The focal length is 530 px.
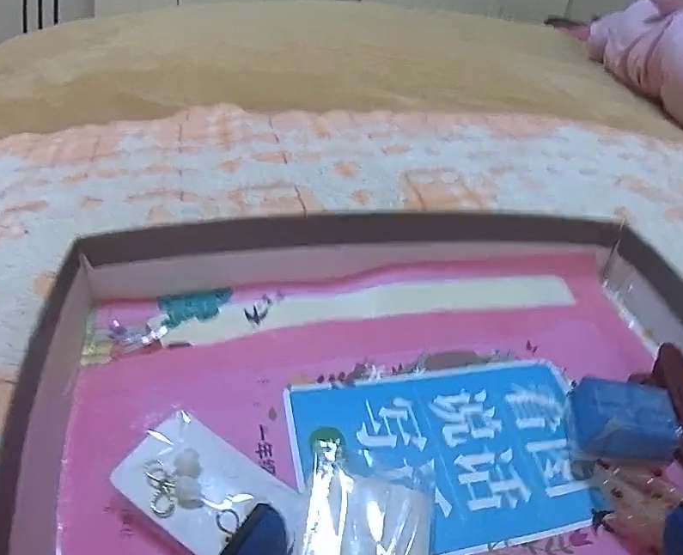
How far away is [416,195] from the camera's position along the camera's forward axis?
0.345 m

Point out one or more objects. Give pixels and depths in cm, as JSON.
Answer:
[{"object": "shallow box", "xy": [44, 377], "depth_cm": 18.1}, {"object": "earring card", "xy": [177, 472], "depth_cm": 16.2}, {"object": "small blue box", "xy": [624, 416], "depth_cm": 17.3}]

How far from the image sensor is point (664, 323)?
245 mm

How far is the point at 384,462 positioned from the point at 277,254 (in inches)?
4.68

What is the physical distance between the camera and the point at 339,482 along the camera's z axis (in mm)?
154

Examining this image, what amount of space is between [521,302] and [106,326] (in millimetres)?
209

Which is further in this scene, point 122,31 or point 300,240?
point 122,31

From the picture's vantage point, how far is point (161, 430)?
0.174 metres

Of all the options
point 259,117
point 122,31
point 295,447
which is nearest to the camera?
point 295,447

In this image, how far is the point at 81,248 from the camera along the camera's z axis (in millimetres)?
234

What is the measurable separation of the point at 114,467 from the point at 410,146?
0.324 m

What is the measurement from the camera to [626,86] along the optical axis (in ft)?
3.080

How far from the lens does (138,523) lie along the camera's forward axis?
0.521ft

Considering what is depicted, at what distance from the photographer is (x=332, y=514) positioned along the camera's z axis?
0.475 feet

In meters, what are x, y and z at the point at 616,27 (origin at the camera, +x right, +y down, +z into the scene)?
(0.601, -0.634, 1.048)

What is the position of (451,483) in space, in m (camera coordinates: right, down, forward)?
(0.037, 0.072, 0.174)

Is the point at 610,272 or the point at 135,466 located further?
the point at 610,272
